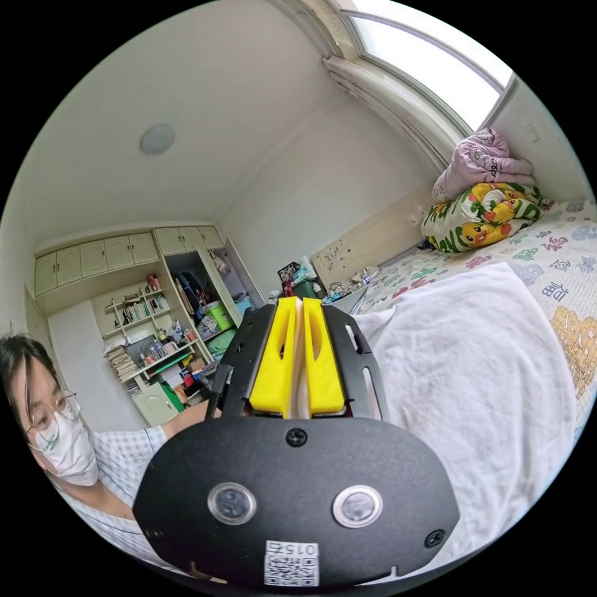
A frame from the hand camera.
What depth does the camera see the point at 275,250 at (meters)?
Around 3.374 m
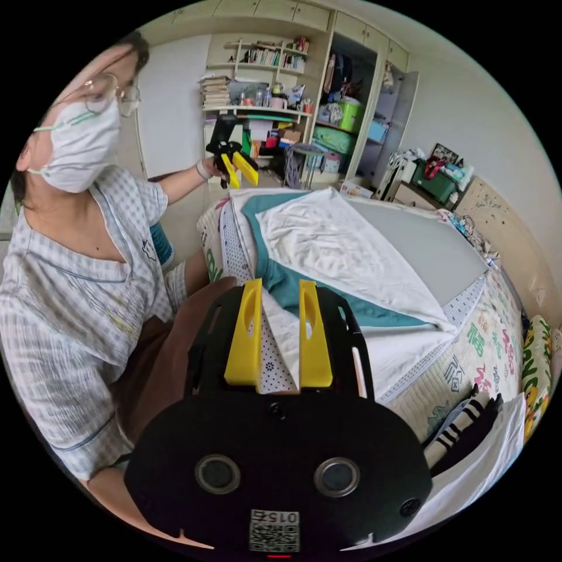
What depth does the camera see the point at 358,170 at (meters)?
Around 2.622 m
